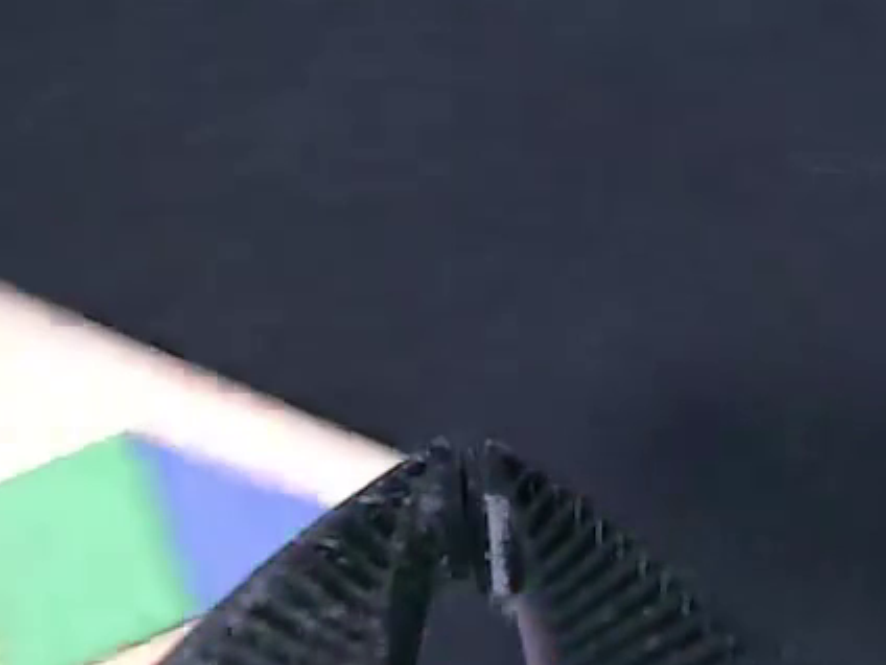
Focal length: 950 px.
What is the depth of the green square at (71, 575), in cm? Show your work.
Actual size ≈ 3.6 cm
Edge pixels: (29, 472), (105, 656)
Apparent size = √((105 − 29)² + (656 − 472)²) = 199 px
Depth = focal length × actual size ÷ apparent size = 950 × 3.6 ÷ 199 = 17.2 cm
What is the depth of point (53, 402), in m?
0.174
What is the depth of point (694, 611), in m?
0.099
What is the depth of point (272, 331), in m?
0.180
